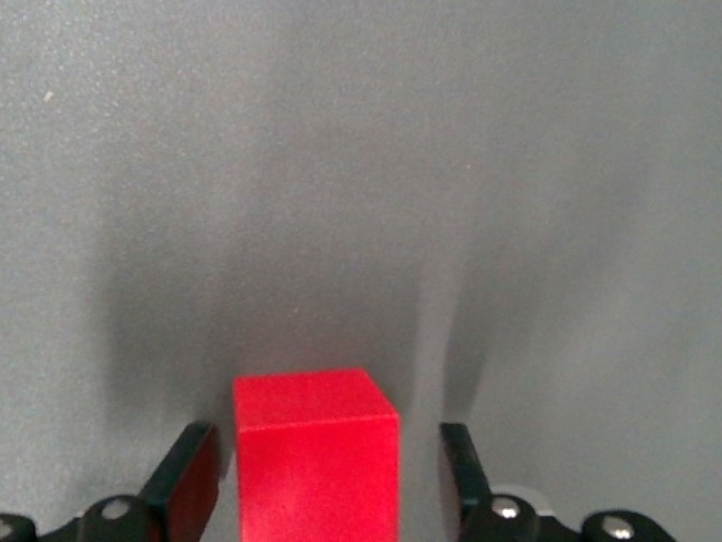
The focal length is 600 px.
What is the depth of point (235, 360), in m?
0.153
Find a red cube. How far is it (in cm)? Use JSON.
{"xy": [315, 432], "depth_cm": 12.5}
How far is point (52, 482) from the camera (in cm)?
14.6
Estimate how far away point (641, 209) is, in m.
0.177
